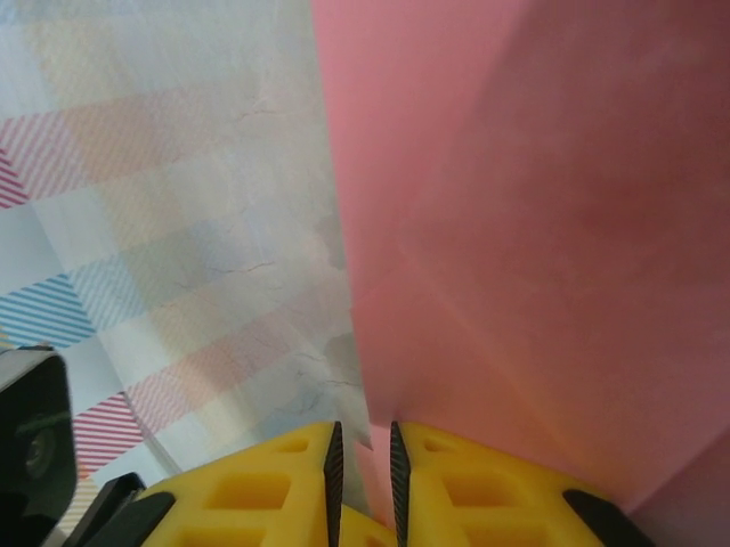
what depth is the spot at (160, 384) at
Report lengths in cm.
Somewhere near 31.5 cm.
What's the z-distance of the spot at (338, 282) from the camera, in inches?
I'd say 3.6 in.
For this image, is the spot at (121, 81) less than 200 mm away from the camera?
Yes
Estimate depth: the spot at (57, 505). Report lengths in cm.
Looks like 11.4 cm.
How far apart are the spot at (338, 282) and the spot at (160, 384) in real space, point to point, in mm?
That's roughly 273 mm.
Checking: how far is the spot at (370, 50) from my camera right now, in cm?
The depth is 6.1 cm.
